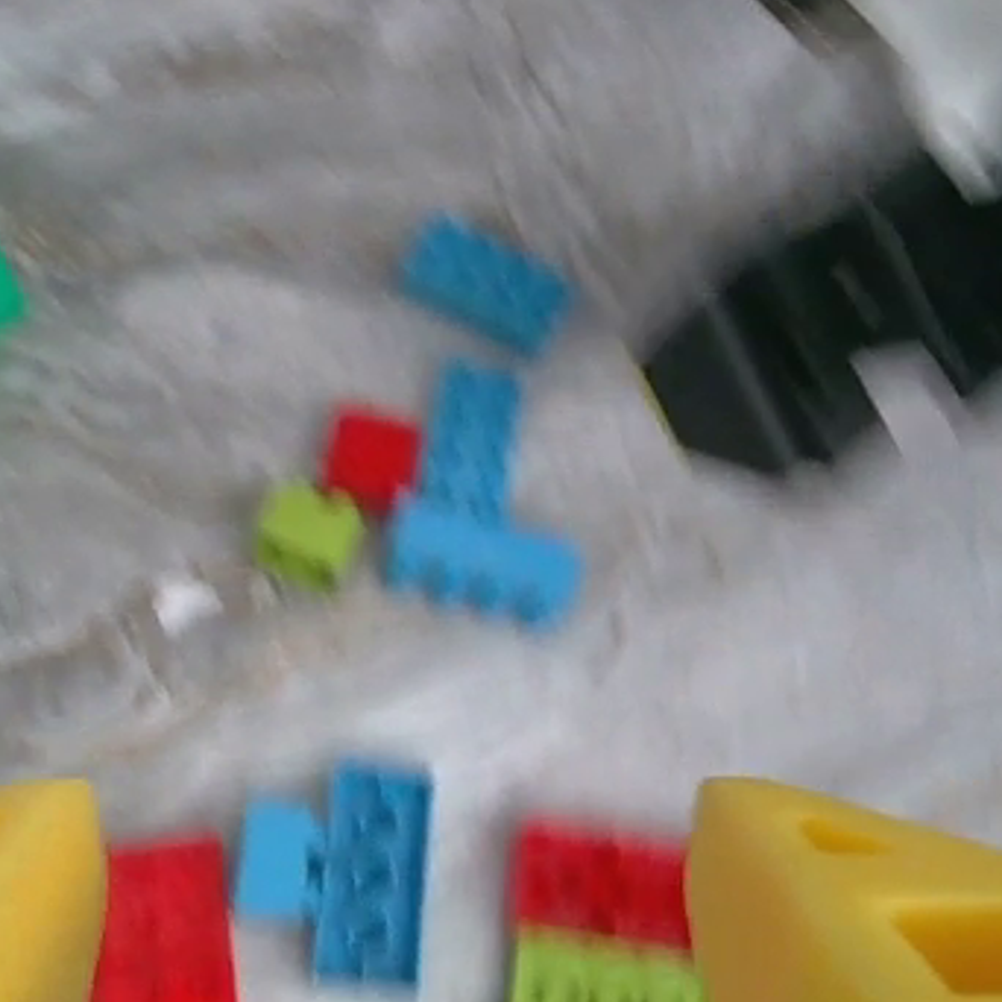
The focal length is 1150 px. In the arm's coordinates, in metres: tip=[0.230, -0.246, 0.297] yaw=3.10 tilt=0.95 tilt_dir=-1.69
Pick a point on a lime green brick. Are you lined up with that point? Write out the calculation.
Lime green brick: pixel (587, 994)
Going straight down, the gripper lands at: (296, 984)
Offset right in the picture ≈ 0.087 m
Offset up in the picture ≈ -0.002 m
Picture right, in the arm's axes = (cos(yaw), sin(yaw)) = (cos(3.10), sin(3.10)) = (-0.999, 0.042)
Picture up, in the arm's axes = (-sin(yaw), cos(yaw)) = (-0.042, -0.999)
Move = offset right · picture right + offset up · picture up = 0.087 · (-0.999, 0.042) + (-0.002) · (-0.042, -0.999) = (-0.087, 0.006) m
New position = tip + move = (0.230, -0.246) + (-0.087, 0.006) = (0.143, -0.240) m
Distance to move = √((-0.087)² + 0.006²) = 0.087 m
Lined up (within 0.02 m)? 0.087 ≥ 0.02, so no
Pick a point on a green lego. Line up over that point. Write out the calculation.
Green lego: pixel (309, 543)
Going straight down, the gripper lands at: (296, 984)
Offset right in the picture ≈ -0.001 m
Offset up in the picture ≈ 0.128 m
Picture right, in the arm's axes = (cos(yaw), sin(yaw)) = (cos(3.10), sin(3.10)) = (-0.999, 0.042)
Picture up, in the arm's axes = (-sin(yaw), cos(yaw)) = (-0.042, -0.999)
Move = offset right · picture right + offset up · picture up = -0.001 · (-0.999, 0.042) + 0.128 · (-0.042, -0.999) = (-0.004, -0.128) m
New position = tip + move = (0.230, -0.246) + (-0.004, -0.128) = (0.226, -0.374) m
Distance to move = √((-0.004)² + (-0.128)²) = 0.128 m
Lined up already (within 0.02 m)? 0.128 ≥ 0.02, so no
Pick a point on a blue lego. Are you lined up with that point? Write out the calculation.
Blue lego: pixel (464, 276)
Going straight down, the gripper lands at: (296, 984)
Offset right in the picture ≈ 0.055 m
Offset up in the picture ≈ 0.244 m
Picture right, in the arm's axes = (cos(yaw), sin(yaw)) = (cos(3.10), sin(3.10)) = (-0.999, 0.042)
Picture up, in the arm's axes = (-sin(yaw), cos(yaw)) = (-0.042, -0.999)
Move = offset right · picture right + offset up · picture up = 0.055 · (-0.999, 0.042) + 0.244 · (-0.042, -0.999) = (-0.065, -0.241) m
New position = tip + move = (0.230, -0.246) + (-0.065, -0.241) = (0.165, -0.487) m
Distance to move = √((-0.065)² + (-0.241)²) = 0.250 m
Lined up (within 0.02 m)? 0.250 ≥ 0.02, so no
